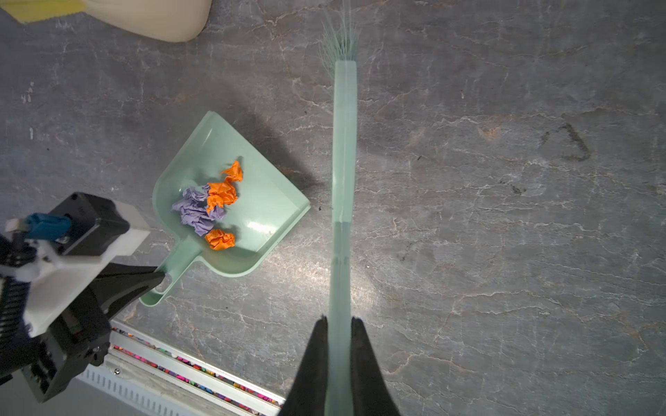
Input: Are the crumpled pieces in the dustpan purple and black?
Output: No, purple and orange.
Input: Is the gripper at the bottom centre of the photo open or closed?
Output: It is closed around a long pale green handle.
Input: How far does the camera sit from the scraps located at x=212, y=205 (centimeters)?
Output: 26.9
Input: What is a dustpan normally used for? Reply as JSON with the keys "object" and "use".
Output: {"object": "dustpan", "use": "collecting swept-up dirt and litter"}
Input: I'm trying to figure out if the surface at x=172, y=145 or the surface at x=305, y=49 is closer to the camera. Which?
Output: surface at x=305, y=49
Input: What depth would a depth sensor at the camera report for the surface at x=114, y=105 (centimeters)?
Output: 32.9
